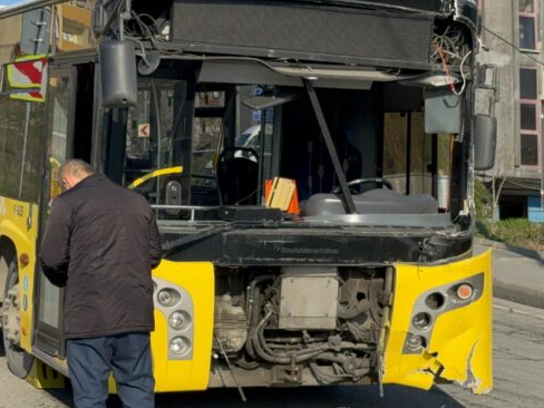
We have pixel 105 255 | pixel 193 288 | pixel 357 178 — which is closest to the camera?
pixel 105 255

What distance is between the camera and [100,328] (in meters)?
5.58

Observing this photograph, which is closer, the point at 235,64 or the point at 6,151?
the point at 235,64

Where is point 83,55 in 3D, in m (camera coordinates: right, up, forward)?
(-1.26, 0.99, 7.59)

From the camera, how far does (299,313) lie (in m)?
7.25

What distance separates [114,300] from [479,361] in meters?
3.06

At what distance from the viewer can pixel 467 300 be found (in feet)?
24.8

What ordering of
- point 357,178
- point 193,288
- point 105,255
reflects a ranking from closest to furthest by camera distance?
point 105,255 → point 193,288 → point 357,178

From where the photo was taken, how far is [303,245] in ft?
23.4

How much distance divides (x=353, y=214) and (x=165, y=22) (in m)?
1.76

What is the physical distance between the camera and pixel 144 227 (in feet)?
19.0

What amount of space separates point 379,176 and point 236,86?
4.71 feet

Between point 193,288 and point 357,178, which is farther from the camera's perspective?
point 357,178

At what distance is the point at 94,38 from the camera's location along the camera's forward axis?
24.3 feet

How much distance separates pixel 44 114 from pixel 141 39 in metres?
1.51

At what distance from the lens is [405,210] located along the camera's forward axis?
7719mm

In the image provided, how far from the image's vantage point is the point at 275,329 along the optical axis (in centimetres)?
734

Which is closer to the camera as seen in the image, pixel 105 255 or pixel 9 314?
pixel 105 255

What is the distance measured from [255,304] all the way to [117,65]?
1799 mm

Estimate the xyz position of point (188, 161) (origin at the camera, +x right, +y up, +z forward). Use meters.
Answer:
(-0.54, 0.28, 7.35)

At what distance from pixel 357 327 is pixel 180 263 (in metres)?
1.34

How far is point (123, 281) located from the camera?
565 cm

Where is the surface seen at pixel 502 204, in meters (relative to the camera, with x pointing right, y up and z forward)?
(8.07, -0.02, 39.98)
